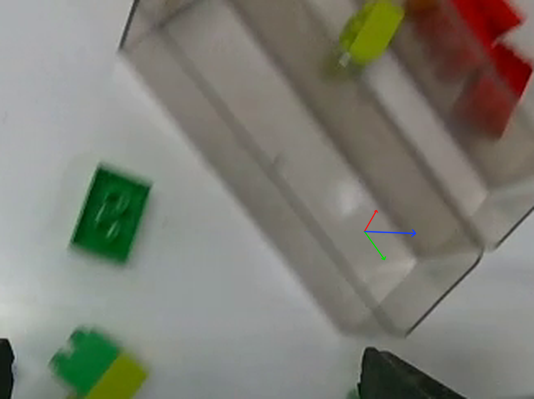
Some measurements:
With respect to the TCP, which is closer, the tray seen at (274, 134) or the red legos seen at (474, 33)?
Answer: the tray
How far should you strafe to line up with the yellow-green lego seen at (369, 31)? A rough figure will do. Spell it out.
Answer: right: ten centimetres
